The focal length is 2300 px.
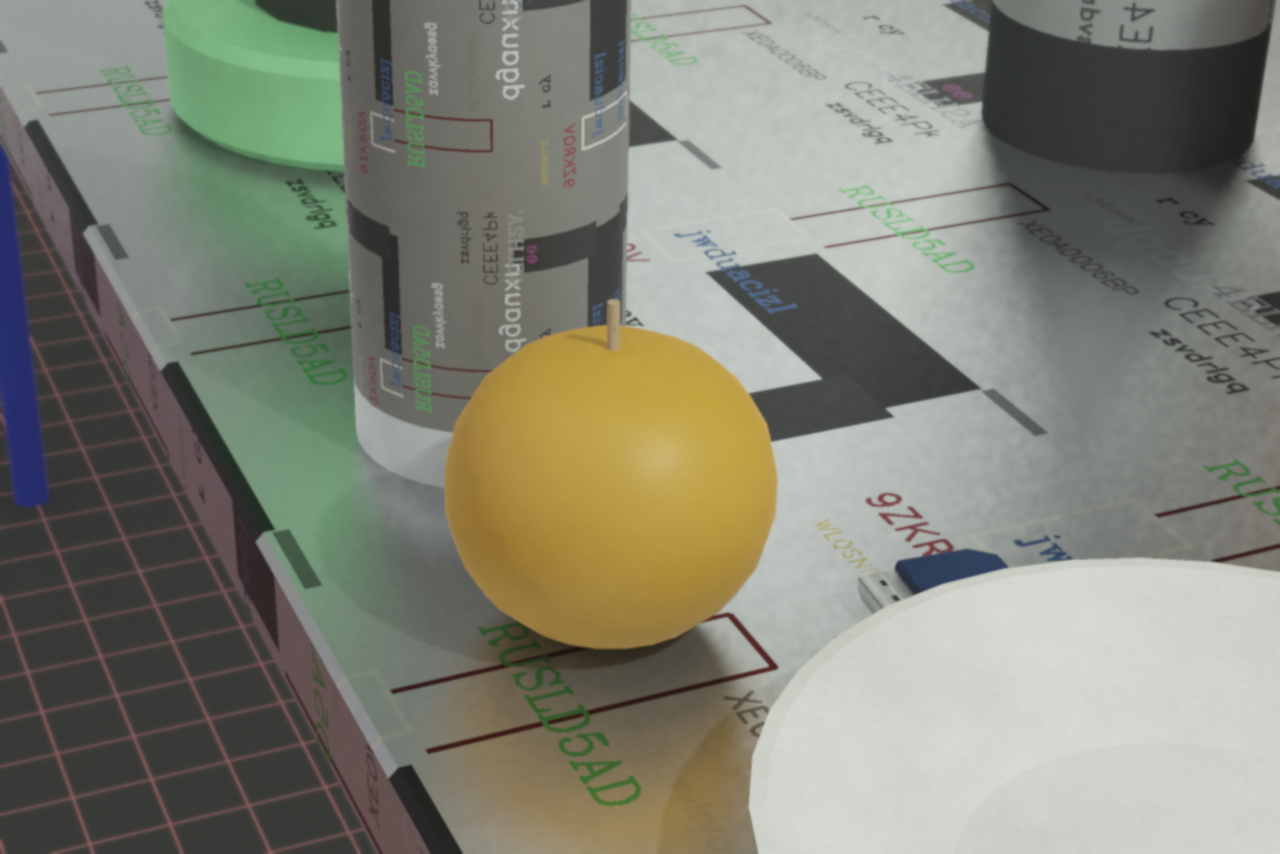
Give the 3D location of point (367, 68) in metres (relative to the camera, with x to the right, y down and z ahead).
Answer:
(-0.059, -0.077, 0.494)

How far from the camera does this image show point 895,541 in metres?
0.515

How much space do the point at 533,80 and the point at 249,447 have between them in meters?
0.122

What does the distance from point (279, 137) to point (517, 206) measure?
21.7 centimetres

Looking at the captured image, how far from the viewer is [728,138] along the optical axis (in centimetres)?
73.1

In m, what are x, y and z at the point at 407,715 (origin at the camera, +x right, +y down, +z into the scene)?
(-0.046, 0.057, 0.454)

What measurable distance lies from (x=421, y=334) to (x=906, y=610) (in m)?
0.134

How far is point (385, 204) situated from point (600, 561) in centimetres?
11.0

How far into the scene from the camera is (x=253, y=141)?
701 millimetres

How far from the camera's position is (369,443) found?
1.783ft

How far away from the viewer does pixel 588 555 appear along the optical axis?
440 mm

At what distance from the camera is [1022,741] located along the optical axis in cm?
43.9

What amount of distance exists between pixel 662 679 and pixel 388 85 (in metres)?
0.139

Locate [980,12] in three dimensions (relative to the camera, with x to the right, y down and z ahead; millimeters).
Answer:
(125, -153, 847)

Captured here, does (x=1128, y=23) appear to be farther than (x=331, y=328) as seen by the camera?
Yes

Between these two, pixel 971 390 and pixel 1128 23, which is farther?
pixel 1128 23

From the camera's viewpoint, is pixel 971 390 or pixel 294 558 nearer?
pixel 294 558

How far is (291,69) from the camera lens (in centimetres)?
68.5

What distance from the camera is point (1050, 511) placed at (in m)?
0.528

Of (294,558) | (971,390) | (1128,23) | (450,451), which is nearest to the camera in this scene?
(450,451)

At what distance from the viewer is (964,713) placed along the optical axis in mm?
439

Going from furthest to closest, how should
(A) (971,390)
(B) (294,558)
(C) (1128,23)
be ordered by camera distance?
(C) (1128,23) → (A) (971,390) → (B) (294,558)

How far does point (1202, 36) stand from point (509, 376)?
0.324 metres
